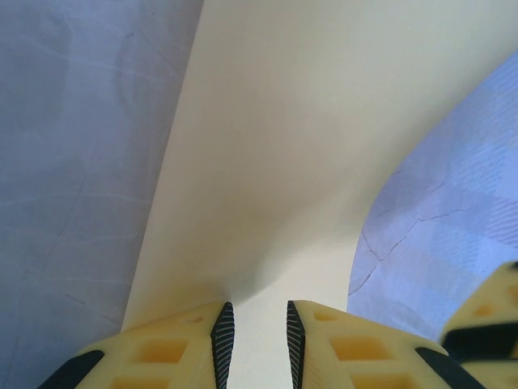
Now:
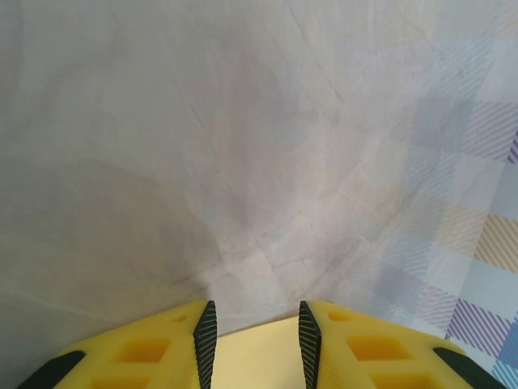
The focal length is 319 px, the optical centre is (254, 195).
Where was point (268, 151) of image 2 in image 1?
out of view
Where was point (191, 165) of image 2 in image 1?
out of view
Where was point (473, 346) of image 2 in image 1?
out of view
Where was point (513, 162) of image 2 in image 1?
out of view
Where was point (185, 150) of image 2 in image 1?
out of view
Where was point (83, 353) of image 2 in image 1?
on the gripper
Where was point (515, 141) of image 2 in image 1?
out of view
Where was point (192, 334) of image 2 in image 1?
on the gripper
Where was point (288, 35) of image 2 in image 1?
out of view
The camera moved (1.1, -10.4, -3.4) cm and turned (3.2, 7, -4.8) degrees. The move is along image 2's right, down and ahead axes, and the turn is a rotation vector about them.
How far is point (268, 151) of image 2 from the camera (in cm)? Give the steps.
In image 1: out of view, so can't triangulate
Depth by eye ~ 9.2 cm
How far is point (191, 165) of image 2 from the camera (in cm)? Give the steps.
In image 1: out of view, so can't triangulate
Depth by eye ~ 7.5 cm
